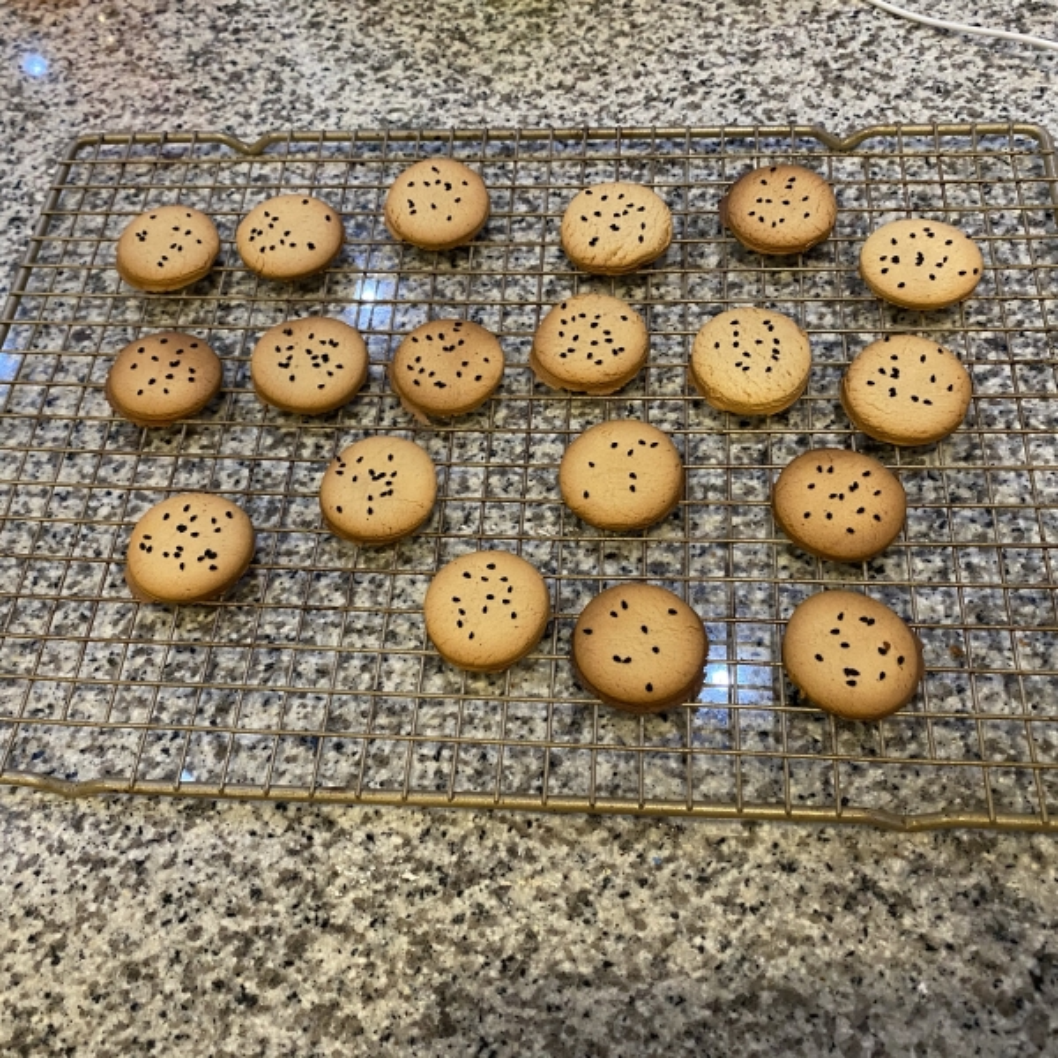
> Relative to the camera, is the cookie at x=852, y=655 farther off than pixel x=425, y=297? Yes or no?
no
> What's the length of the vector from pixel x=425, y=297 to the cookie at x=852, y=655?
around 230 millimetres
> If I'm looking through this camera, how far away is pixel x=171, y=593?
around 528 millimetres
> What's the spatial distance between pixel x=171, y=593 and pixel x=157, y=734?
around 49 millimetres
> How much distance separates the camera from pixel x=138, y=817?
around 506 millimetres
> Pixel x=157, y=734 — depth?
around 516 millimetres
